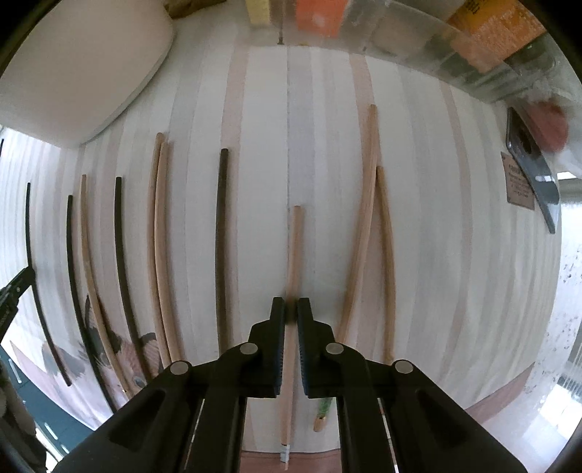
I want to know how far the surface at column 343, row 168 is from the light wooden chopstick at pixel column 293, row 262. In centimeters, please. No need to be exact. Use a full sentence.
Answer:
The actual distance between the surface at column 343, row 168 and the light wooden chopstick at pixel column 293, row 262 is close to 6 cm.
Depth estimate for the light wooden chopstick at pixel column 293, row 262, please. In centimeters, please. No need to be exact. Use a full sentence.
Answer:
Relative to the camera, the light wooden chopstick at pixel column 293, row 262 sits at a depth of 12 cm.
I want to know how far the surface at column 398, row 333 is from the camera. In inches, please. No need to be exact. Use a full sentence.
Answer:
The surface at column 398, row 333 is at a depth of 5 in.
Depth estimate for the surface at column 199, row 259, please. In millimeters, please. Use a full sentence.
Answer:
The range from the camera to the surface at column 199, row 259 is 131 mm.
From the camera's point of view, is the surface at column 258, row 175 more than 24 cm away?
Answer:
nope
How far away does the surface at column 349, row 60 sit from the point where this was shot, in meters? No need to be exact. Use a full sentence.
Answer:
The depth of the surface at column 349, row 60 is 0.11 m.
